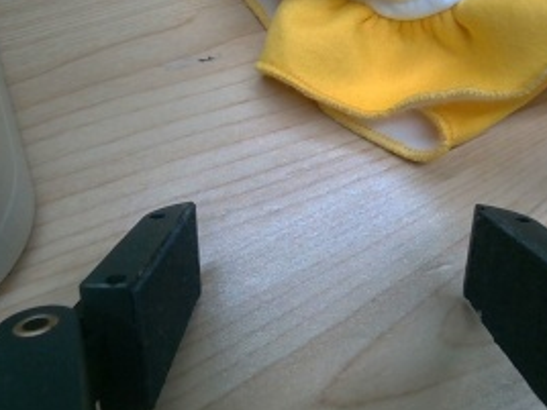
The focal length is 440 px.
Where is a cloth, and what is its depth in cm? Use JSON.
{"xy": [419, 80], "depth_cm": 12.9}
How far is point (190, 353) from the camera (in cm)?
9.9
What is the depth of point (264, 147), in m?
0.127
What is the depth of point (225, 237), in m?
0.113
